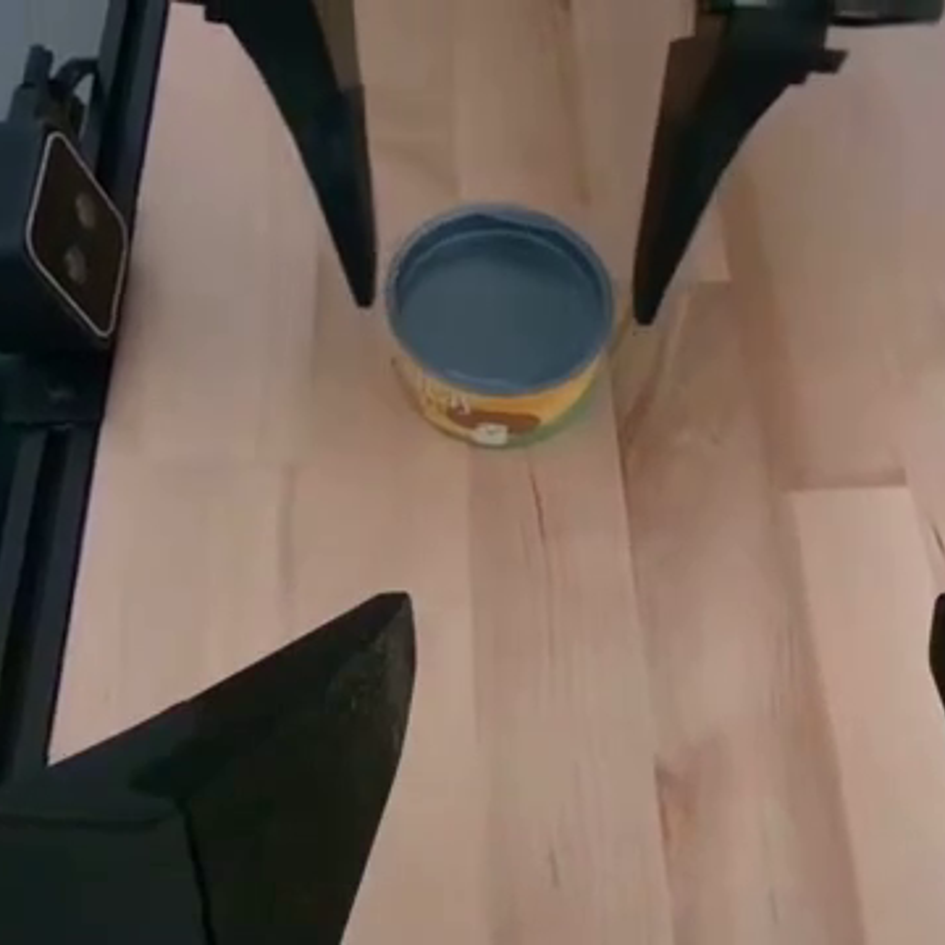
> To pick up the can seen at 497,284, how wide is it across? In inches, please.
2.4 inches
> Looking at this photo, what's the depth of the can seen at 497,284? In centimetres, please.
24.2 centimetres
